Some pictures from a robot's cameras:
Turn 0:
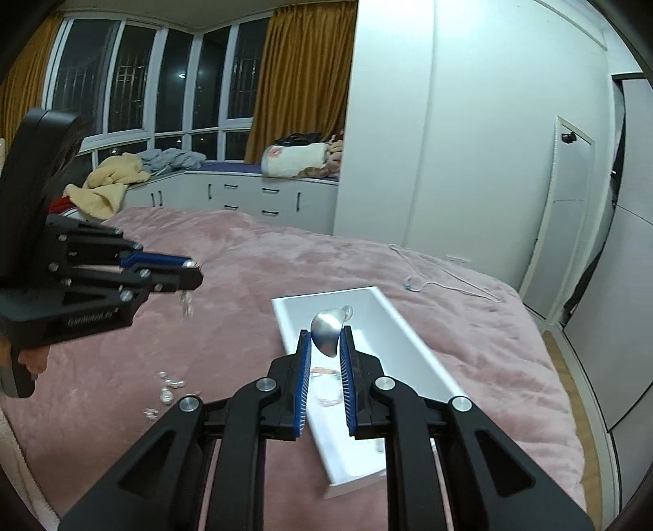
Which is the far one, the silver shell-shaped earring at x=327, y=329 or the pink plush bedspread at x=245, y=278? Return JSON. {"value": "pink plush bedspread"}
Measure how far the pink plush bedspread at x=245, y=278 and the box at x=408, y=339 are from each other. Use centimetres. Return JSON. {"value_cm": 39.0}
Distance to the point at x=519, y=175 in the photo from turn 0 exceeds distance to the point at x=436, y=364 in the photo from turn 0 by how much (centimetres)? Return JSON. {"value_cm": 69.0}
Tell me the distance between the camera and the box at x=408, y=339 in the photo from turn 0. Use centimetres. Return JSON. {"value_cm": 33.3}
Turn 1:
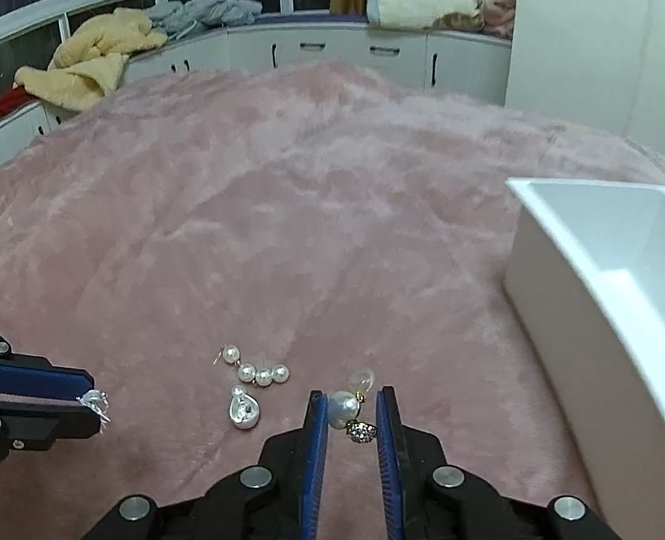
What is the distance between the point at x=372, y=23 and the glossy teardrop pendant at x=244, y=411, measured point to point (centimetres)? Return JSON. {"value_cm": 158.5}
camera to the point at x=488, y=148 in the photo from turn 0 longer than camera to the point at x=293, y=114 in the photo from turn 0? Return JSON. {"value": false}
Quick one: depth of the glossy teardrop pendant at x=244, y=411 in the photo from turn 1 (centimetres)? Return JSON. {"value_cm": 22.9}
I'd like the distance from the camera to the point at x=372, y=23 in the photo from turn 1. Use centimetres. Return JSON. {"value_cm": 136.5}
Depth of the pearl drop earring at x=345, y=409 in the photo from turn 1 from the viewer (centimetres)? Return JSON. {"value_cm": 11.7}
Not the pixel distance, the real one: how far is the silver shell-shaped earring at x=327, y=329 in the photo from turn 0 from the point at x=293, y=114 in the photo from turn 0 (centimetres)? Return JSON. {"value_cm": 222.8}
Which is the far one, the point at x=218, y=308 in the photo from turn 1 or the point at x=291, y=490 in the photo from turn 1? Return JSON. {"value": "point at x=218, y=308 in the photo from turn 1"}
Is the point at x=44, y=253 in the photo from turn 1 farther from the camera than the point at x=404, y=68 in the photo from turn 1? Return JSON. {"value": false}
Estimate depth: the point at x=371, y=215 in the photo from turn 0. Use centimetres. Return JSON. {"value_cm": 126.5}
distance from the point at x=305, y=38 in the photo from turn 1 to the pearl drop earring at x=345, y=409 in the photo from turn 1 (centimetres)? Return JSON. {"value_cm": 185.2}
